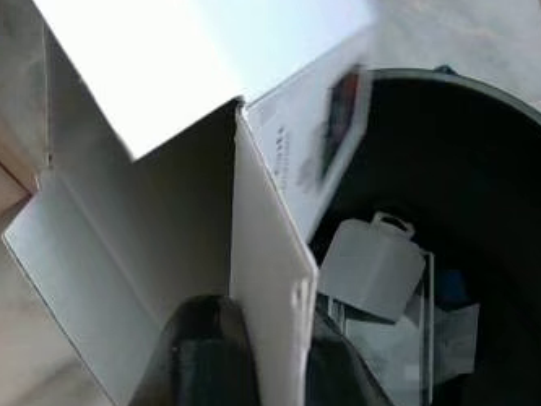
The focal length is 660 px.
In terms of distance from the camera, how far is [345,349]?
0.072 m

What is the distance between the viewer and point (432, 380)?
0.700 m

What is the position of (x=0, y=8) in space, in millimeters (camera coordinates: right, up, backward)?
(-377, 272, -905)

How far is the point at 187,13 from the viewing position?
0.095m

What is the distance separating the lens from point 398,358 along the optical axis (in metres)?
0.716

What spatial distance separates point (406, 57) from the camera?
2.873 ft

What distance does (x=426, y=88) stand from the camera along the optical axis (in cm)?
53.0

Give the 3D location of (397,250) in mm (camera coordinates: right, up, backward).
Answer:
(133, -52, -726)

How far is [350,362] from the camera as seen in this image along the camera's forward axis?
71mm

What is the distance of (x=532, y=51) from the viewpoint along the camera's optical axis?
87.9 cm

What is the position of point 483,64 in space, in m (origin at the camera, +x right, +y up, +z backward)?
(0.259, 0.170, -0.872)

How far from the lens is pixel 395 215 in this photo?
0.720 metres
